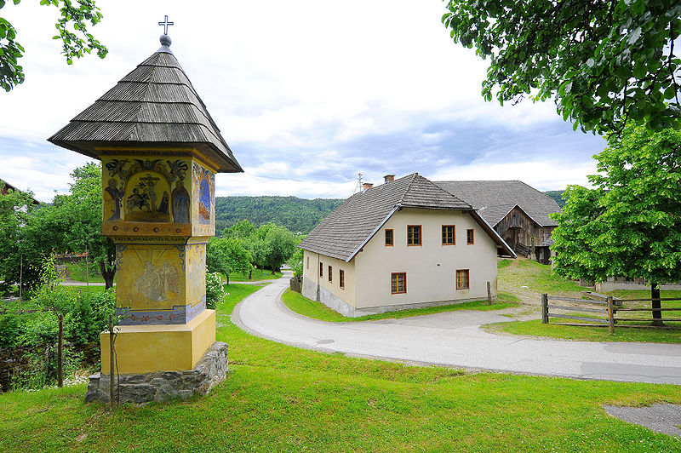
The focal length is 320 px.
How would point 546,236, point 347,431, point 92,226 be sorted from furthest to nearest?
point 546,236, point 92,226, point 347,431

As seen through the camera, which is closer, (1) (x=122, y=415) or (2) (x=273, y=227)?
(1) (x=122, y=415)

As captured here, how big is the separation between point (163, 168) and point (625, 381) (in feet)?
35.9

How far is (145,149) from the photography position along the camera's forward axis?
5.10m

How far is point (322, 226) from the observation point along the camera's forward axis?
27.1 meters

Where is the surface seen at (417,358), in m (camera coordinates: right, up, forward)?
(2.31, -3.95, 9.70)

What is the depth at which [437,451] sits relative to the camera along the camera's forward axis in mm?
4109

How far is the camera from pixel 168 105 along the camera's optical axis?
538 centimetres

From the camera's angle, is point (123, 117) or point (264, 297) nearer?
point (123, 117)

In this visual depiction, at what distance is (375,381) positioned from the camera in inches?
255

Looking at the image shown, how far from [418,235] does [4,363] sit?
16.8 m

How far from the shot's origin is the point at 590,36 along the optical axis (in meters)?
3.99

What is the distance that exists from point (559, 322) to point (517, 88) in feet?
40.7

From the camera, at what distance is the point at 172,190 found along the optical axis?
5203 millimetres

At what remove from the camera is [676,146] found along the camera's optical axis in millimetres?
10641

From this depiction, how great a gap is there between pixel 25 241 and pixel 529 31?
26406 mm

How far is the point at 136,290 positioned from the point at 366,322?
11884 millimetres

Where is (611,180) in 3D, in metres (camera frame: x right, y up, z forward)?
(10.28, 1.76, 12.25)

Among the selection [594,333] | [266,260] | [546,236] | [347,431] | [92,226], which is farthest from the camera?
[266,260]

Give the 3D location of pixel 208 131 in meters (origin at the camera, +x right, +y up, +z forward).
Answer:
(-2.17, 1.56, 5.30)

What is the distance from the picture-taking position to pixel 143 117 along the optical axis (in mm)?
5070

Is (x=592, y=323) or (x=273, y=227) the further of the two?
(x=273, y=227)

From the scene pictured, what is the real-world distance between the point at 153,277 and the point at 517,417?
6.14 m
